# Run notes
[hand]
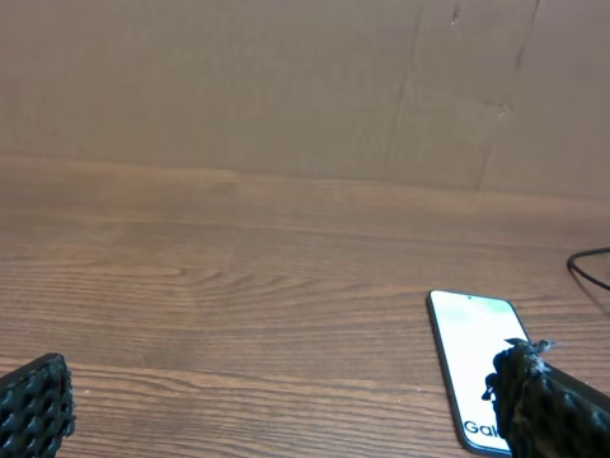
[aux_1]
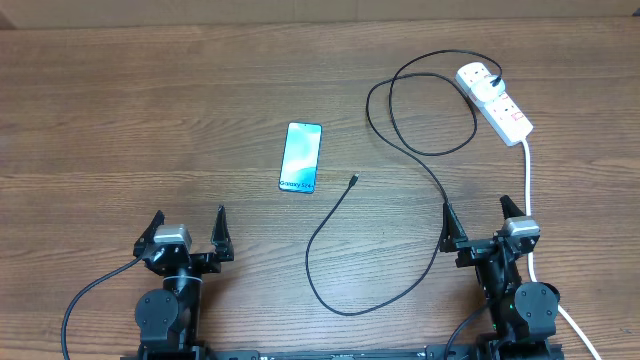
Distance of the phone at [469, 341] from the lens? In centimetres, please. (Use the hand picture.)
33.4 centimeters
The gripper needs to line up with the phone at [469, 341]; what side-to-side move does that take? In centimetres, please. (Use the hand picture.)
16.1 centimeters to the right
